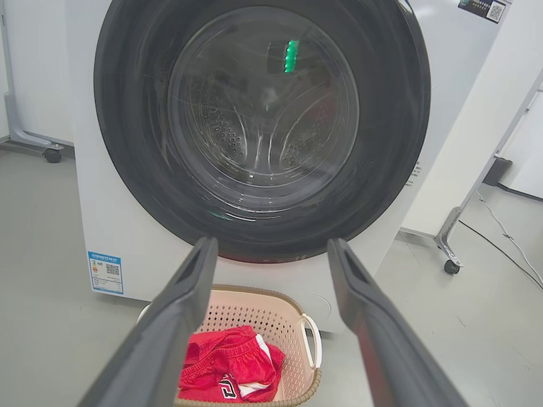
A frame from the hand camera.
[request] Does the perforated steel drum seen at (260, 131) stretch wider than 20 cm?
A) No B) Yes
[reply] B
[request] Say the depth of the perforated steel drum seen at (260, 131).
A) 20.6 cm B) 30.9 cm C) 46.5 cm
[reply] C
